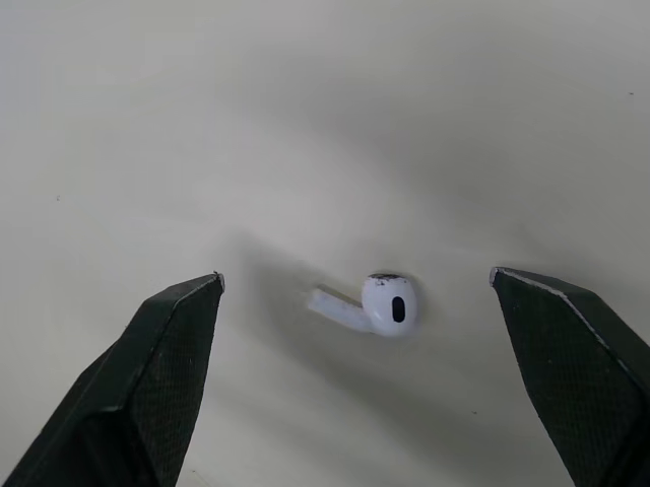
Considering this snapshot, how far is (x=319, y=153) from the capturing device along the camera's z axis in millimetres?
110

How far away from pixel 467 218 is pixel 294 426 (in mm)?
78

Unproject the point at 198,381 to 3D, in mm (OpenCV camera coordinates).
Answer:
(-26, 28, 82)

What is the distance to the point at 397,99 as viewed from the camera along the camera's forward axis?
0.345ft

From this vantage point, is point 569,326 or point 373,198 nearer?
point 569,326

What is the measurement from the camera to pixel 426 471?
114mm

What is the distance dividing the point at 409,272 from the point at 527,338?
0.035 m

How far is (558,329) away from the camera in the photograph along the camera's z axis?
7.4cm

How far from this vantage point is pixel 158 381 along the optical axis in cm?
6.5

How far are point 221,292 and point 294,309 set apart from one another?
0.071ft

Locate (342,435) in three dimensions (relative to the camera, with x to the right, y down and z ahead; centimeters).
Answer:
(0.5, 5.6, 11.8)

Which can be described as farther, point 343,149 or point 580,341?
point 343,149

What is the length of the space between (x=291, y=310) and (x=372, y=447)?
0.047 m

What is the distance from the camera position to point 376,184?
4.28 inches

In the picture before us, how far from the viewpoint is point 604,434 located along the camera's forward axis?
6.3cm

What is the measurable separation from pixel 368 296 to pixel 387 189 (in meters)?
0.030

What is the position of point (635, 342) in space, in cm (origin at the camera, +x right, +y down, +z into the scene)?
(5.1, 1.6, 6.4)

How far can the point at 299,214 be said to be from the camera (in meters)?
0.113

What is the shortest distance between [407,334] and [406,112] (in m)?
0.061

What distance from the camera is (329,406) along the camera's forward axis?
11.7 centimetres
